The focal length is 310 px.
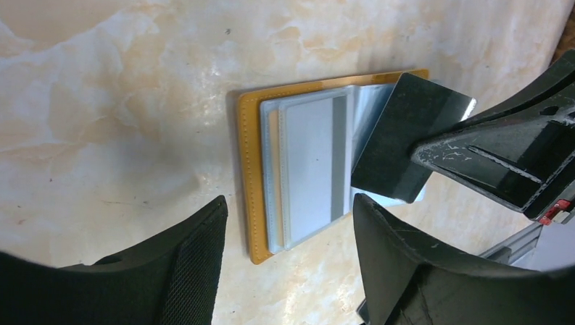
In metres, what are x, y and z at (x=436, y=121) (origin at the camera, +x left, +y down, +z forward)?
(-0.099, -0.027, 0.205)

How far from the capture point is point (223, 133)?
0.526 ft

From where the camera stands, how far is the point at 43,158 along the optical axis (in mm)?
119

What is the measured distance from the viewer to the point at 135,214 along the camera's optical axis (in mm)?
145

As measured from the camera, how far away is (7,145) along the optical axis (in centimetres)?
11.2

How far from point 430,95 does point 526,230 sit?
588 millimetres

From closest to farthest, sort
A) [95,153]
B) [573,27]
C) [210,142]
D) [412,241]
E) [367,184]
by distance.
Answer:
[412,241]
[95,153]
[210,142]
[367,184]
[573,27]

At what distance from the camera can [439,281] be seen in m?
0.060

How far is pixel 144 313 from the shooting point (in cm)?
6.3

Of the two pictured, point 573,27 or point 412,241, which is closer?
point 412,241

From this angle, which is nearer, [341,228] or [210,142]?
[210,142]

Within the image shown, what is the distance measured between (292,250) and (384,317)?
126 millimetres

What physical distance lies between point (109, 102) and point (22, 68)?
0.028 meters

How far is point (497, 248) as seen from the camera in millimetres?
518

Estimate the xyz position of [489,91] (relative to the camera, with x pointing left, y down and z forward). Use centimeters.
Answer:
(-21.9, -7.7, 33.2)

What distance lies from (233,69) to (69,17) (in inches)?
2.63

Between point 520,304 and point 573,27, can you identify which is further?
point 573,27

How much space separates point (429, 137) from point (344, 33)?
9.0 centimetres

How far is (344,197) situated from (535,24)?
33.9 centimetres

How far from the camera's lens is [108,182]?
0.442 feet

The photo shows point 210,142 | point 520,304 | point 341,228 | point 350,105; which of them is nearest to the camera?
point 520,304

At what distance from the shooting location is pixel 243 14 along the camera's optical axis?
0.148 meters

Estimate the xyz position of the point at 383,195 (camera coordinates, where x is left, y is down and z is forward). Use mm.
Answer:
(-70, 24, 228)
